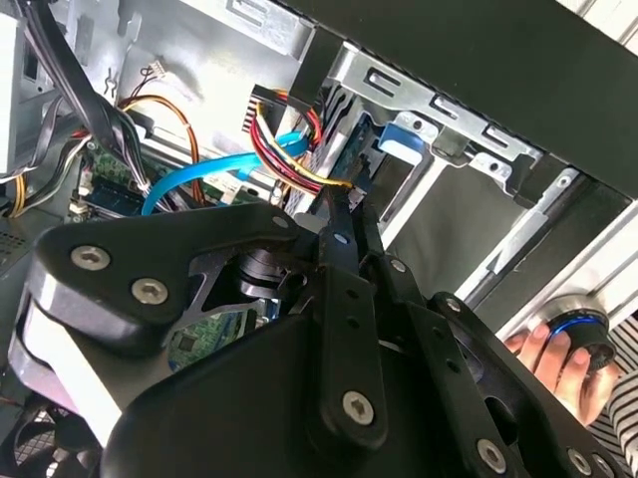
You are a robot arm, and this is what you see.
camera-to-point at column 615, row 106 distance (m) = 0.127
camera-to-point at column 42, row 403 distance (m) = 0.349
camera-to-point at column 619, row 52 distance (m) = 0.118
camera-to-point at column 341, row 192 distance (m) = 0.154
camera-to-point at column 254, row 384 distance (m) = 0.066
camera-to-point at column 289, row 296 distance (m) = 0.111
